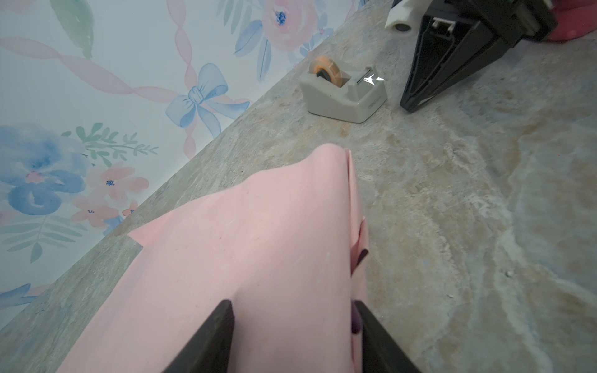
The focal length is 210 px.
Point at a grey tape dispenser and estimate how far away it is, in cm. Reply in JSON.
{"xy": [344, 91], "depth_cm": 25.6}
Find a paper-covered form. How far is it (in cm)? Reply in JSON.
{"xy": [241, 242], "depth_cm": 11.6}
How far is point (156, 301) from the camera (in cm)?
12.2
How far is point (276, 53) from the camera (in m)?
0.49
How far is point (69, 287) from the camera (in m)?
0.38
